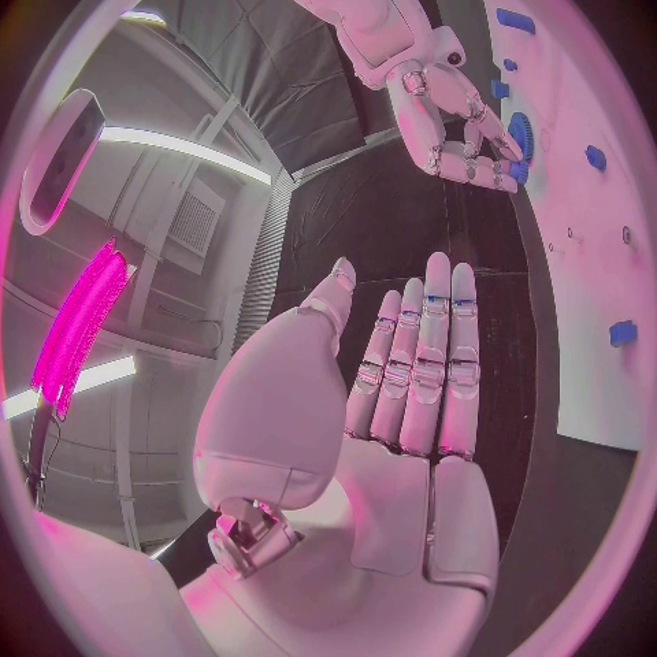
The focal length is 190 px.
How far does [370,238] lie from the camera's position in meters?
0.833

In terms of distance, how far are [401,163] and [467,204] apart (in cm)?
41.8

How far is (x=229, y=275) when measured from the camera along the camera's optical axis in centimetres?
174.1

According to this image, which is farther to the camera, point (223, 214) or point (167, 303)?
point (223, 214)

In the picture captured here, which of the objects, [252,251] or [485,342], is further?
[252,251]

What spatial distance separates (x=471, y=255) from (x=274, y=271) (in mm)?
1208

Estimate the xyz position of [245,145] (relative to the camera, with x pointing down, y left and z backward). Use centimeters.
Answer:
(-178.1, 102.5, -164.7)

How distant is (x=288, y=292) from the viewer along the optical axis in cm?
114.0

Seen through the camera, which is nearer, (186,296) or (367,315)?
(367,315)

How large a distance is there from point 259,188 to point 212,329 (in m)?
1.302

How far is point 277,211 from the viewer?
4.800ft

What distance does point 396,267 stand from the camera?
731mm

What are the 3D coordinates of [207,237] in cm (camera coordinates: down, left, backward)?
(-78.0, 128.4, -156.9)

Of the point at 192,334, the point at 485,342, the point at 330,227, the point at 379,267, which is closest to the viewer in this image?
the point at 485,342

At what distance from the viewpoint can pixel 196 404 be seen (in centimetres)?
153.1

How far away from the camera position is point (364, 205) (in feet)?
2.903

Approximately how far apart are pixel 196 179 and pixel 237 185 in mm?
454

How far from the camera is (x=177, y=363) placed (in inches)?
55.68

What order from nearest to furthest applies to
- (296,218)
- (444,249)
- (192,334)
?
(444,249) → (296,218) → (192,334)

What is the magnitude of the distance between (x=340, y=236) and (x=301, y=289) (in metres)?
0.329

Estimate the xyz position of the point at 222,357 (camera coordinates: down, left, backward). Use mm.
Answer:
(207, 1064, -1615)

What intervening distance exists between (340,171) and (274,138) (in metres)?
0.503

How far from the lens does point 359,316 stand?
2.601 feet
